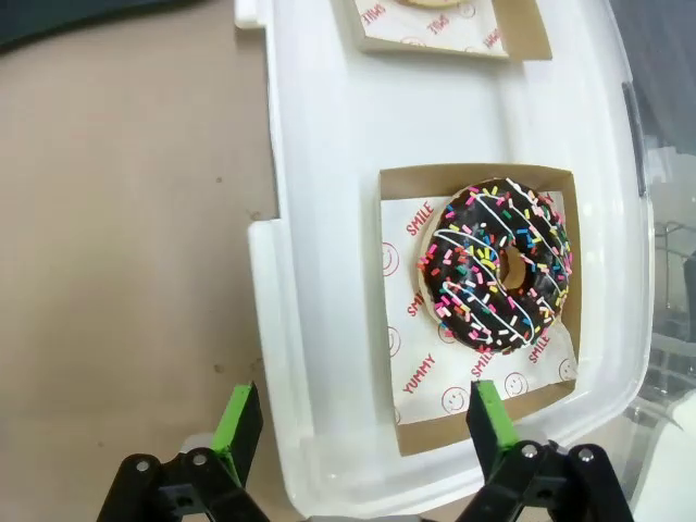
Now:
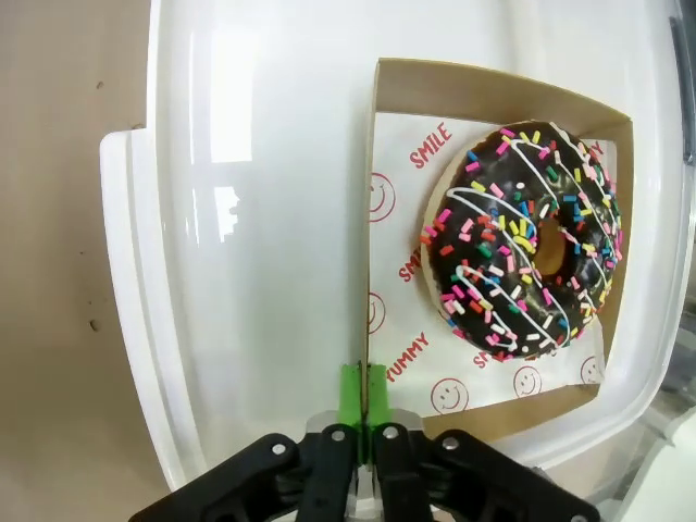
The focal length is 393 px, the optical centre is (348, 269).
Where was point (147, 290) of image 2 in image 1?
[288, 334]
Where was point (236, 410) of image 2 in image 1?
[337, 422]
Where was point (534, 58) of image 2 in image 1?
[521, 142]
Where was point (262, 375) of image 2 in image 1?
[357, 392]
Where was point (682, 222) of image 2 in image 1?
[643, 241]
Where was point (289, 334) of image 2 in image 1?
[375, 359]
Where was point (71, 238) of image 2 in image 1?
[202, 301]
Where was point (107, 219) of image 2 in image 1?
[258, 284]
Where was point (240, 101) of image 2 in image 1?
[333, 196]
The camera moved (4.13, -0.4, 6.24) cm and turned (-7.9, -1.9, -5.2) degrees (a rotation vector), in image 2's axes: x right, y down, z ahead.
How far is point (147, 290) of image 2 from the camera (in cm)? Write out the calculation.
Same point in image 1: (288, 334)
Lens distortion: too large to triangulate
Depth ≈ 11.3 cm
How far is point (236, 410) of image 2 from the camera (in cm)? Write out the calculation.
Same point in image 1: (337, 422)
Lens distortion: too large to triangulate
Depth ≈ 15.2 cm
